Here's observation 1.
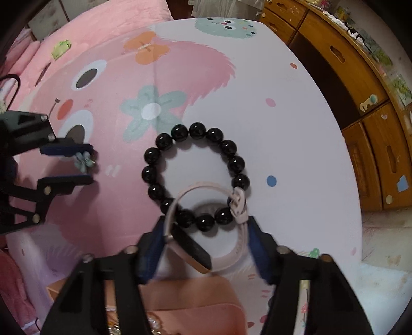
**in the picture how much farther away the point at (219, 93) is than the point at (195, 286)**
0.048 m

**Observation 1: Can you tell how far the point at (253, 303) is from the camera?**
0.116 m

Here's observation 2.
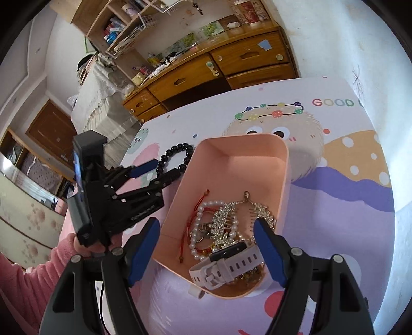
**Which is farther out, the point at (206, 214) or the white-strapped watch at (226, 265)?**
the point at (206, 214)

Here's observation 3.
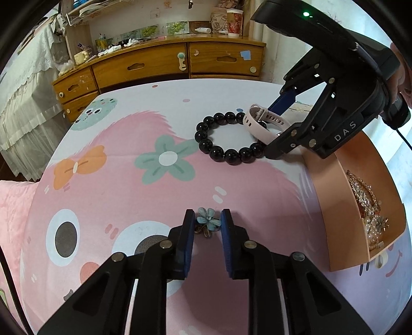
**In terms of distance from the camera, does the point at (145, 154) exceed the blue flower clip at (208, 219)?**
yes

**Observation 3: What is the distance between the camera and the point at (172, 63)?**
0.570 m

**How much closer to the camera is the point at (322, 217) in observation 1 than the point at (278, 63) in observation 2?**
0.373 m

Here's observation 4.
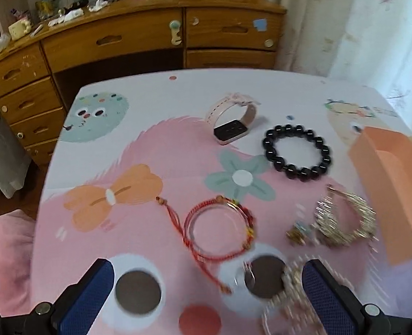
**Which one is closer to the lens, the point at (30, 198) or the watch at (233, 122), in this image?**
the watch at (233, 122)

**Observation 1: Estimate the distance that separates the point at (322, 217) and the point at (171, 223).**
0.155 m

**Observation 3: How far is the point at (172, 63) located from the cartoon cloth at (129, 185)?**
0.661 m

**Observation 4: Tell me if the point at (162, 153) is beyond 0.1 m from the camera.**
yes

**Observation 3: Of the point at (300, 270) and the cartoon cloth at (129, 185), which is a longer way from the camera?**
the cartoon cloth at (129, 185)

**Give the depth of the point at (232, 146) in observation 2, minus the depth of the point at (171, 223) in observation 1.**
0.102 m

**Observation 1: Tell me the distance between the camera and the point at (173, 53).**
0.161 m

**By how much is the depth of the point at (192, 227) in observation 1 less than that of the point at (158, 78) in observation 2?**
0.635 m

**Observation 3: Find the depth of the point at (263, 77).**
0.623 m

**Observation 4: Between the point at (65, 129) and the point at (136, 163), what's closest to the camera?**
the point at (136, 163)

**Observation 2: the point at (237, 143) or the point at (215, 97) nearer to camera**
the point at (237, 143)

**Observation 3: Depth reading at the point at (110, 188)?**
0.149 m

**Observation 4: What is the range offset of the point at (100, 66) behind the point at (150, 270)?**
0.509 m

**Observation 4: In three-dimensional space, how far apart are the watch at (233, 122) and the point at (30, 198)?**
1.142 m

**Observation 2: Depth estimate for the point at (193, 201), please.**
0.216 m

